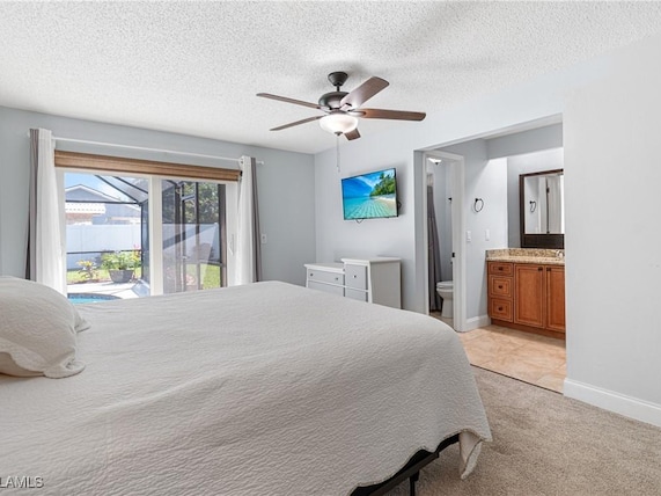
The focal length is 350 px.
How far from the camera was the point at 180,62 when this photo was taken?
241 cm

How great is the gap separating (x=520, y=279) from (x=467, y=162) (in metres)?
1.54

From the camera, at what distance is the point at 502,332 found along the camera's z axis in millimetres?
4232

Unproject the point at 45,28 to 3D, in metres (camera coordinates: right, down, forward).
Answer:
(-1.63, -1.25, 2.01)

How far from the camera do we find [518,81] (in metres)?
2.81

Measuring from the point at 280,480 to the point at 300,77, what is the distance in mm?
2543

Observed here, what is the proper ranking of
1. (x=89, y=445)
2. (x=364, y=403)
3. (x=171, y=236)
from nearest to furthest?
(x=89, y=445) < (x=364, y=403) < (x=171, y=236)

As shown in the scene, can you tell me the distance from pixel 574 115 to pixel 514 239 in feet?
8.10

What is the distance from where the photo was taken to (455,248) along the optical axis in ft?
13.9

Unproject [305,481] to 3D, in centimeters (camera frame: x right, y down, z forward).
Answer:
(-8, 74, 111)

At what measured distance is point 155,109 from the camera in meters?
3.32

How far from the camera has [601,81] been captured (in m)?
2.37

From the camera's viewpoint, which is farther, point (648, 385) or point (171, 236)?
point (171, 236)

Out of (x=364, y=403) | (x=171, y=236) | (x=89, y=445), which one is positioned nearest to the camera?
(x=89, y=445)

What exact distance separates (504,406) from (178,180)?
4.04m

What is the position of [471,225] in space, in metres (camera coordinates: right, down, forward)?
(1.74, -0.28, 4.29)

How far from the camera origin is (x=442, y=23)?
199 cm

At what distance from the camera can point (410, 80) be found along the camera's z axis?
9.02 ft

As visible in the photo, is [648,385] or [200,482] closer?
[200,482]

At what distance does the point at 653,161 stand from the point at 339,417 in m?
2.45

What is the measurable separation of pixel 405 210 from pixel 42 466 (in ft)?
12.1

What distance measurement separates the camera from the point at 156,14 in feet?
6.23

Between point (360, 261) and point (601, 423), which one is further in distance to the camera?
point (360, 261)
